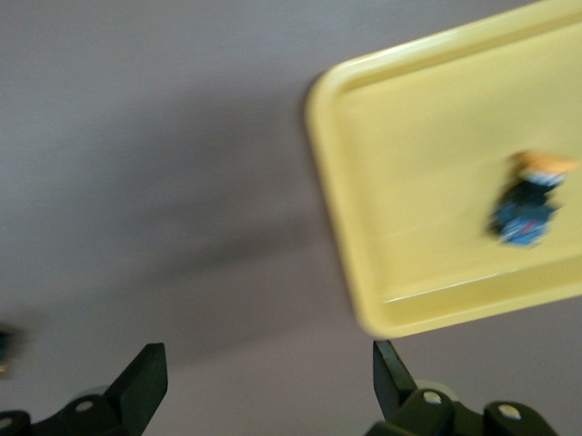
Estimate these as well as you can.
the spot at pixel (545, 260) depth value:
35 cm.
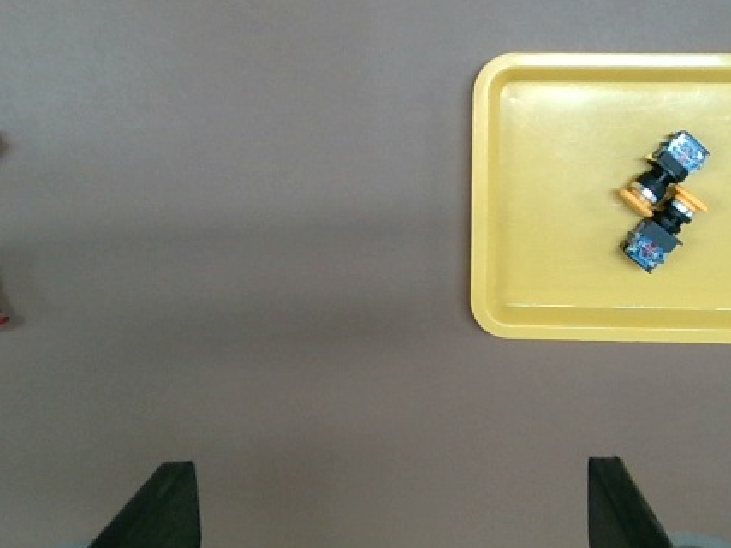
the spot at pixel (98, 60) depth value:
66 cm.
